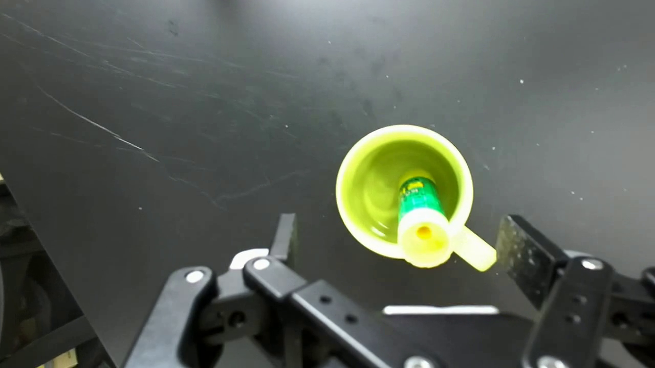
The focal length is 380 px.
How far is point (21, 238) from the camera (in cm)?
61.4
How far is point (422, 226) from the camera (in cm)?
21.7
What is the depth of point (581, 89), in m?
0.302
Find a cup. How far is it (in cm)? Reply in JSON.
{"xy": [403, 148], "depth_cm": 28.7}
